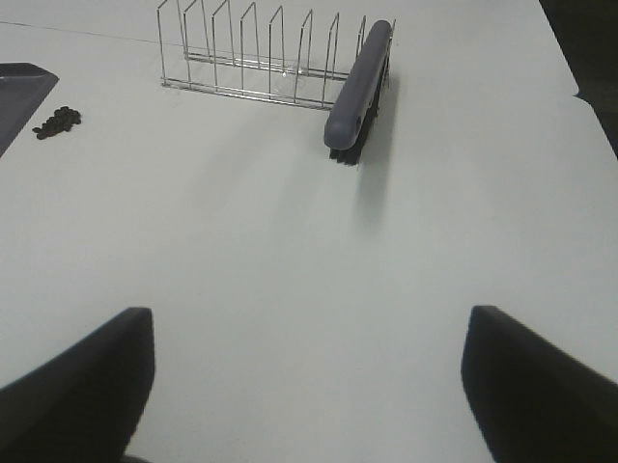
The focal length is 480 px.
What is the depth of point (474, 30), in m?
0.834
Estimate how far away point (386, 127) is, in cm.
62.6
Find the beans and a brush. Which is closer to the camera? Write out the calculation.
Beans: at (59, 121), depth ≈ 58.8 cm
Brush: at (357, 92), depth ≈ 46.4 cm
Comparison: 46.4 < 58.8
Answer: brush
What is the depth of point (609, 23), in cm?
256.7
